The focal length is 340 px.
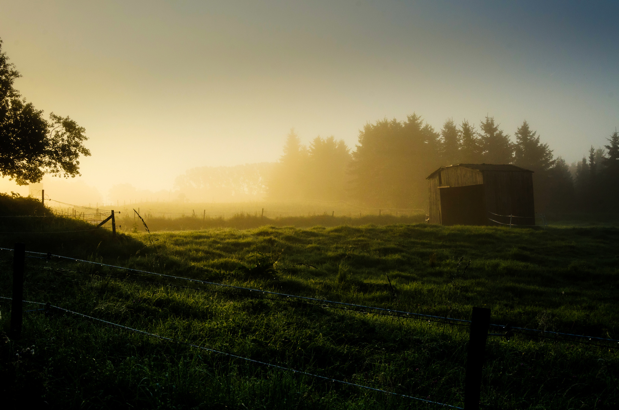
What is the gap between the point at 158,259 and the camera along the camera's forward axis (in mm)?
12133

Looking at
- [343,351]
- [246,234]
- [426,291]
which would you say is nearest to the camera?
[343,351]

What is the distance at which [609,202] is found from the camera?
5025cm

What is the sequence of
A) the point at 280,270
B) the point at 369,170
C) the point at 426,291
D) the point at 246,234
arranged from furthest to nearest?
the point at 369,170
the point at 246,234
the point at 280,270
the point at 426,291

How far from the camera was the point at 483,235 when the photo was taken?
19.6 metres

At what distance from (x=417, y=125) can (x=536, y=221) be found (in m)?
23.1

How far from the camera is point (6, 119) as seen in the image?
19.2m

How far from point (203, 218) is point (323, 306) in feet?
80.7

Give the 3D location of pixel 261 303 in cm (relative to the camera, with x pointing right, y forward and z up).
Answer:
(-102, 730, -210)

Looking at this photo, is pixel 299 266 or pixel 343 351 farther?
pixel 299 266

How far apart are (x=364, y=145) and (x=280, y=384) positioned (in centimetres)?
5899

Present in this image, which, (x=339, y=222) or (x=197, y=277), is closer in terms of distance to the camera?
(x=197, y=277)

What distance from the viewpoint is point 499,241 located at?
61.0 feet

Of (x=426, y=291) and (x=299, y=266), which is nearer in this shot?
(x=426, y=291)

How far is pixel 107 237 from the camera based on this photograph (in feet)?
50.9

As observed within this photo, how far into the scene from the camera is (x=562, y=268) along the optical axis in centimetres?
1256

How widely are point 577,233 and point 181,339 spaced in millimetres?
26803

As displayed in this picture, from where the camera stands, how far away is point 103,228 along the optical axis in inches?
642

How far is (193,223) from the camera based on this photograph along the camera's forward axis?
93.1 ft

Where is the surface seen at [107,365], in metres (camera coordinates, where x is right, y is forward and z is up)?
(-2.27, 3.83, -1.80)

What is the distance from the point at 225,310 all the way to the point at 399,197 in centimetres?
5037

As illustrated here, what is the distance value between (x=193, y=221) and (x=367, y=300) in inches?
899

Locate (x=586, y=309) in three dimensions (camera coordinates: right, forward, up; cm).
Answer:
(708, 872, -267)
